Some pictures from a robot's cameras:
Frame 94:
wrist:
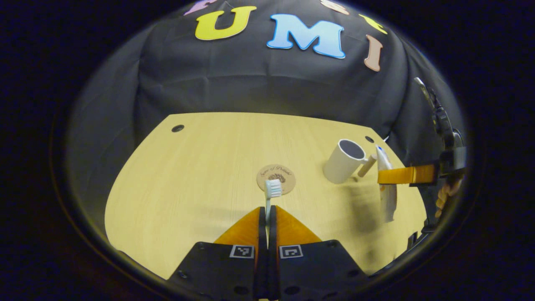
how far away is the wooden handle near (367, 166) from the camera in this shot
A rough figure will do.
0.30 meters
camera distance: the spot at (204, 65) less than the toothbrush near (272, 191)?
no
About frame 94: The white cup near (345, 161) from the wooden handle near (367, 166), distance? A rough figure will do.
0.09 meters
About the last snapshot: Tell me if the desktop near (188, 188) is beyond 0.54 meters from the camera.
no
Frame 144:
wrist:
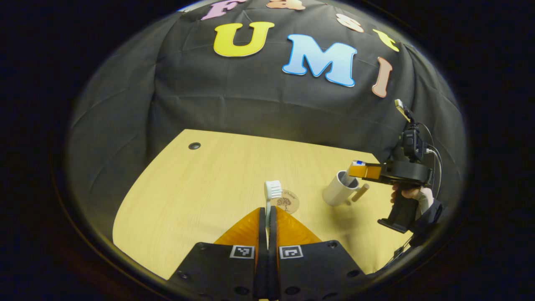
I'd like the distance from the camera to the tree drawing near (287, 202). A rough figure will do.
0.38 meters
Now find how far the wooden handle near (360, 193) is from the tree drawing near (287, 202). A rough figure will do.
0.25 meters
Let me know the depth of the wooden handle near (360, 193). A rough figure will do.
0.35 meters
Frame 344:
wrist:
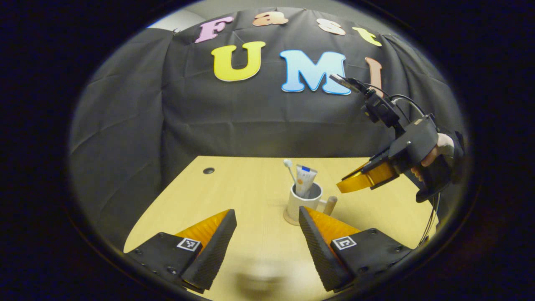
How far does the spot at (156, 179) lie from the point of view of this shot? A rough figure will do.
0.75 meters
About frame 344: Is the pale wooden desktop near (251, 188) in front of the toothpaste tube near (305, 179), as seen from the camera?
no
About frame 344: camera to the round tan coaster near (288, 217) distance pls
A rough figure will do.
0.35 meters
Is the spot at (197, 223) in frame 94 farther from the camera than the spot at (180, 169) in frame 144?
no
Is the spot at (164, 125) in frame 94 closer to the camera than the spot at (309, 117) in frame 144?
yes
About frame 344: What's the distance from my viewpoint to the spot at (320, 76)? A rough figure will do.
0.62 meters
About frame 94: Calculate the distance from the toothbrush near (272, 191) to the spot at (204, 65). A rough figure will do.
0.75 meters
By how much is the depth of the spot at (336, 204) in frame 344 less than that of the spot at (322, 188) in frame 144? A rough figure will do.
0.07 meters
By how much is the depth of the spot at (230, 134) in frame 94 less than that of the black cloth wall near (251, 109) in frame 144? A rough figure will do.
0.23 meters
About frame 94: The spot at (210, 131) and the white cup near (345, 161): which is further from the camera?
the spot at (210, 131)
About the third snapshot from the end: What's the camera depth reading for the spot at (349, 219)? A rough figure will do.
0.25 meters
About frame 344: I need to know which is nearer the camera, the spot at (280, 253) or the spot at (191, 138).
the spot at (280, 253)
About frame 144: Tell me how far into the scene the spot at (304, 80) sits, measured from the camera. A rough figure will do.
0.60 meters
